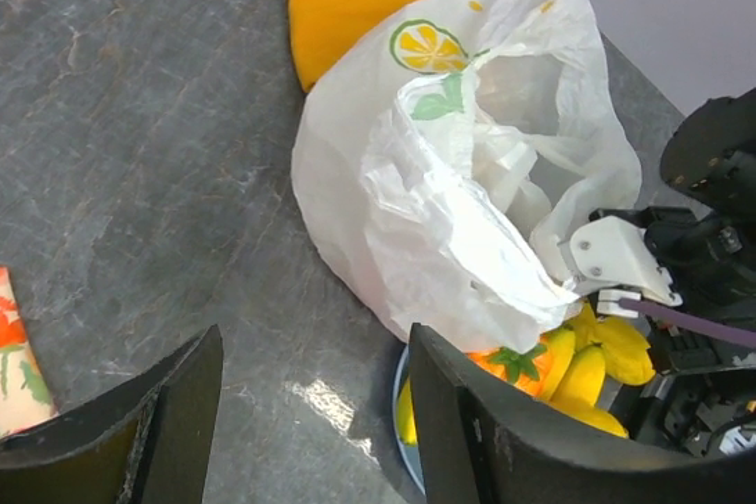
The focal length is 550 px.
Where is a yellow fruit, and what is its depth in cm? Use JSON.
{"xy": [582, 384], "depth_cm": 43.9}
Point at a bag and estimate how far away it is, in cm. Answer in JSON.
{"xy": [461, 141], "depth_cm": 31.9}
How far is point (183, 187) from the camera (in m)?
0.46
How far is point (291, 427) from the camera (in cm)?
43.3
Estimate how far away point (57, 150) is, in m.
0.43
